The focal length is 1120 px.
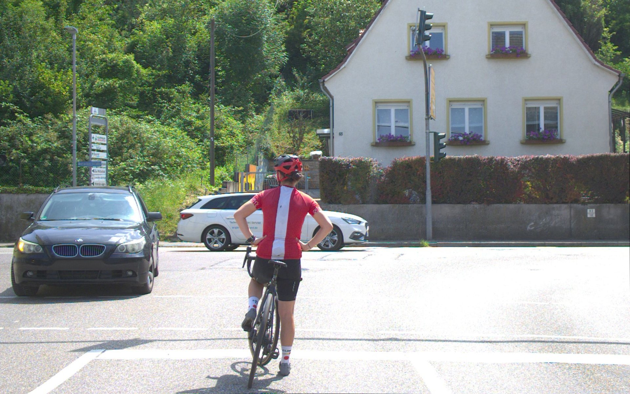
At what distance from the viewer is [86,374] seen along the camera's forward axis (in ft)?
28.9

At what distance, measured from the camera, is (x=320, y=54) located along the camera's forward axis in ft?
230

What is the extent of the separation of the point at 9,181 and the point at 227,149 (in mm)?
15529

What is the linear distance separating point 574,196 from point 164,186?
13.3 metres

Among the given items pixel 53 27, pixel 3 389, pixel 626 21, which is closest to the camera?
pixel 3 389

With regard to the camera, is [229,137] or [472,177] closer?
[472,177]

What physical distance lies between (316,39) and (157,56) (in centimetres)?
1568

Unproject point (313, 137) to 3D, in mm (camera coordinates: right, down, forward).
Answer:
(44, -2804, 57606)

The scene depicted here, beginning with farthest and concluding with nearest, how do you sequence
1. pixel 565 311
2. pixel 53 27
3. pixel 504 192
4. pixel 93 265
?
pixel 53 27 > pixel 504 192 > pixel 93 265 > pixel 565 311

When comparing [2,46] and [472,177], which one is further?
[2,46]

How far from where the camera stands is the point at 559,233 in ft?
108

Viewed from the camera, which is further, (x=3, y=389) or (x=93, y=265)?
(x=93, y=265)

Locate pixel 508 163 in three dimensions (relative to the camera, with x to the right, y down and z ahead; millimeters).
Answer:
(5791, -866, 33225)

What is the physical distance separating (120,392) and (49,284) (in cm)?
726

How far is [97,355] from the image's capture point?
9.78m

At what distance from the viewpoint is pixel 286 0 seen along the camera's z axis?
2641 inches

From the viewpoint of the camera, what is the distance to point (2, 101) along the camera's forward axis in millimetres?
39645

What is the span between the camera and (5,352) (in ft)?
33.7

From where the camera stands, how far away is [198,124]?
51.8 metres

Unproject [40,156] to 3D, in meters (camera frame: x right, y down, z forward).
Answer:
(-8.98, -1.20, 37.05)

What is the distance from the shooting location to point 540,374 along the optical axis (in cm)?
903

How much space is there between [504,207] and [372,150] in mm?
6994

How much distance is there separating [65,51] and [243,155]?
43.3ft
